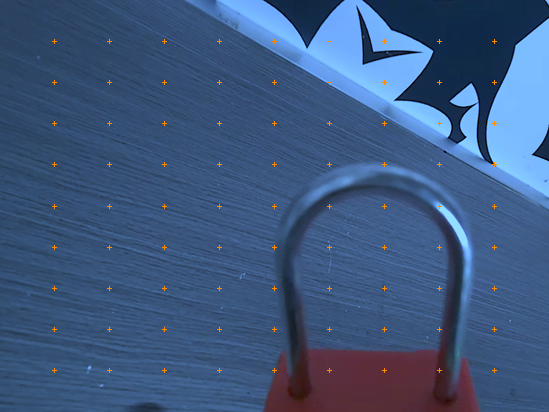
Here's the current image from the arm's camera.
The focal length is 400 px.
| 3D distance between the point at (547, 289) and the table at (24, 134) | 58.6 centimetres |
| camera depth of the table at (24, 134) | 31.7 centimetres |
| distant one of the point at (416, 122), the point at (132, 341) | the point at (416, 122) |
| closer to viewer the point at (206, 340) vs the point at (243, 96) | the point at (206, 340) |
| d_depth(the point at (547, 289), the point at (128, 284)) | 18.1 centimetres |
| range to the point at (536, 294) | 47.7 centimetres |
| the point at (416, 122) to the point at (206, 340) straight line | 36.4 centimetres |
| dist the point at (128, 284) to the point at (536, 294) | 48.5 centimetres |
